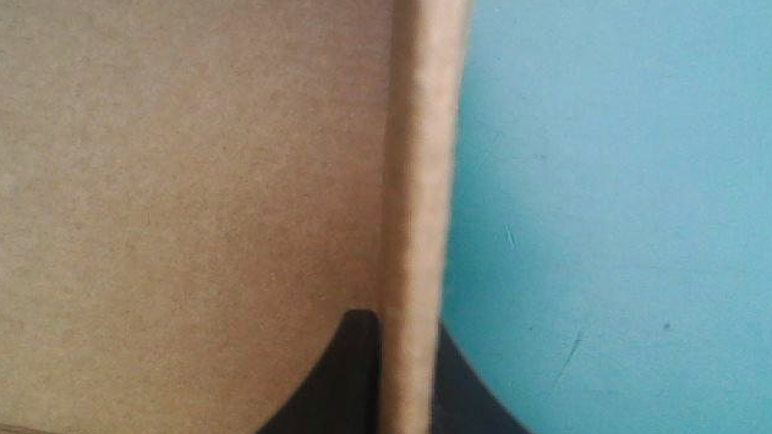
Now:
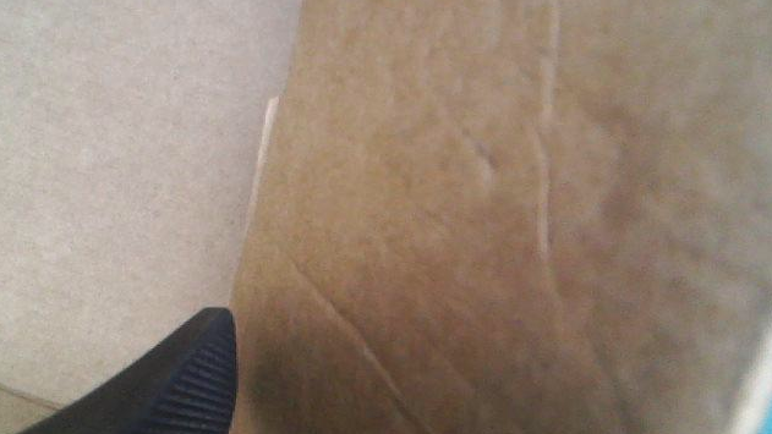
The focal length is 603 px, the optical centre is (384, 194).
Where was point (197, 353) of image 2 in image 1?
on the gripper
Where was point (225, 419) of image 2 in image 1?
on the gripper
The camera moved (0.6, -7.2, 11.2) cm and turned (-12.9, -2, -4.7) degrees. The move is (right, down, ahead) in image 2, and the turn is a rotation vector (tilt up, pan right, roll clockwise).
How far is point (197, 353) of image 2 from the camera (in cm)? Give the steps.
In image 1: it moves with the camera, so can't triangulate
Depth ≈ 9.9 cm
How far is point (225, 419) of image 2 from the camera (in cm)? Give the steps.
In image 1: it moves with the camera, so can't triangulate
Depth ≈ 11.5 cm
